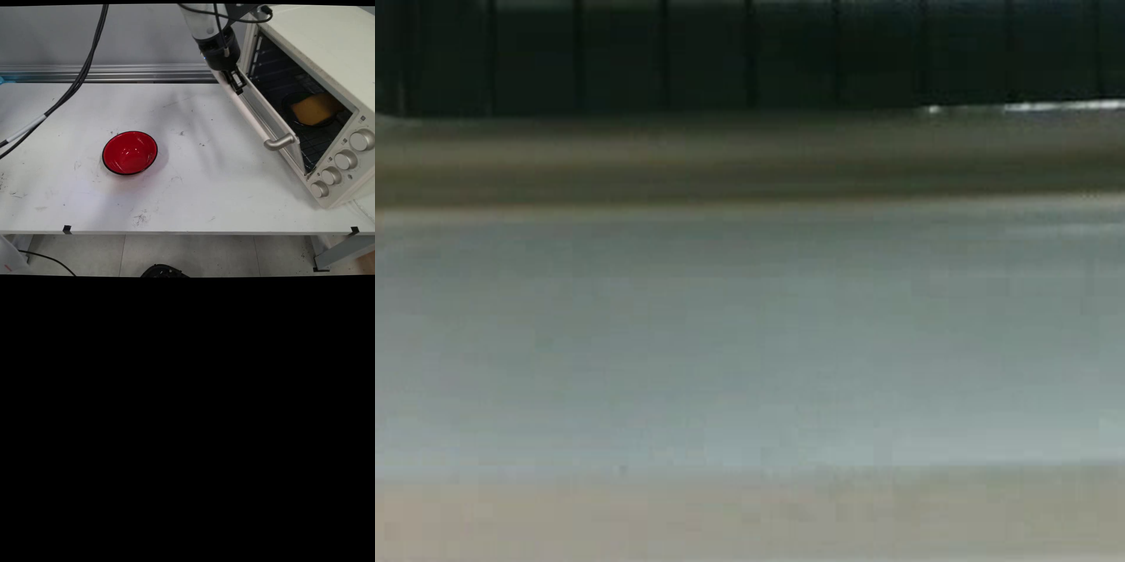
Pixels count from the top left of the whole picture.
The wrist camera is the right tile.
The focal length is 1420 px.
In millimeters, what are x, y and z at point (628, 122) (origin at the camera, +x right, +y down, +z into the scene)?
(-34, -43, 395)

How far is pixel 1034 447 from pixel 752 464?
0.261 feet

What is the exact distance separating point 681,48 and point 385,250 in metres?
0.10

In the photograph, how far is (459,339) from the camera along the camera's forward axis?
0.41m

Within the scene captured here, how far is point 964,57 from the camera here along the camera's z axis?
15.96 inches

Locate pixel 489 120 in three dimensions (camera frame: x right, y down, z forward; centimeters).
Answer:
(-7.2, -4.4, 39.7)

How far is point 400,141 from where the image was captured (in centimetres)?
39.3

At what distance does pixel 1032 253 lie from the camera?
41.1cm

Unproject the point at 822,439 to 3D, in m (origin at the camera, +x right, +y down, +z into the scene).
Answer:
(0.021, 0.045, 0.400)

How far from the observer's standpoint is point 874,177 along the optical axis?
40.4 centimetres

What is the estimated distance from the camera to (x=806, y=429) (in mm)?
401

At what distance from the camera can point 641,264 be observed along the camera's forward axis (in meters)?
0.41

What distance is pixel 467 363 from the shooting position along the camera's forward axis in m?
0.41

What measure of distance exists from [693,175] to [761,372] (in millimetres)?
59

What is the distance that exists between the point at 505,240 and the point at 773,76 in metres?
0.09

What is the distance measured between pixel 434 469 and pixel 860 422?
0.12m

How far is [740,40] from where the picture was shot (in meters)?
0.41

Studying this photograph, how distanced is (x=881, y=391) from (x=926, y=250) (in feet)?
0.14
